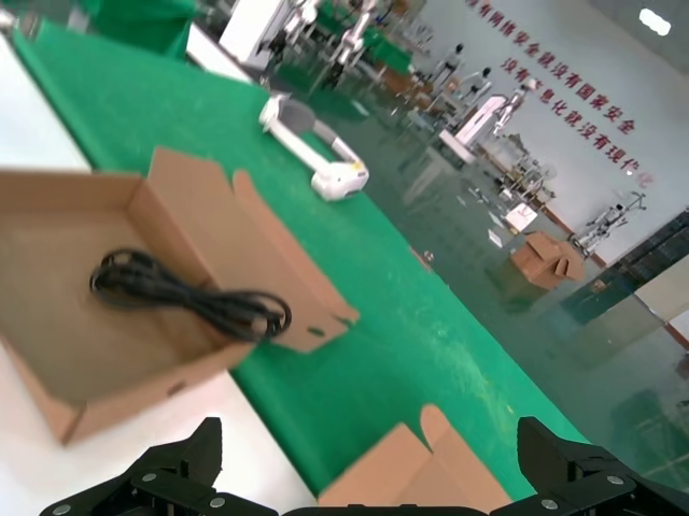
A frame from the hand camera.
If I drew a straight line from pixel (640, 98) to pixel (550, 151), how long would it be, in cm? 116.1 cm.
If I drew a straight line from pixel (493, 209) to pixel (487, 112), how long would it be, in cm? 132.6 cm.
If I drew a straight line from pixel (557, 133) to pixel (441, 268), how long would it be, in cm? 375.5 cm.
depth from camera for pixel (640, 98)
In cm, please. 522.2 cm.
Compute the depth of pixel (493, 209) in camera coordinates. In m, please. 5.001 m.
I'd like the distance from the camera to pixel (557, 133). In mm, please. 5610 mm.
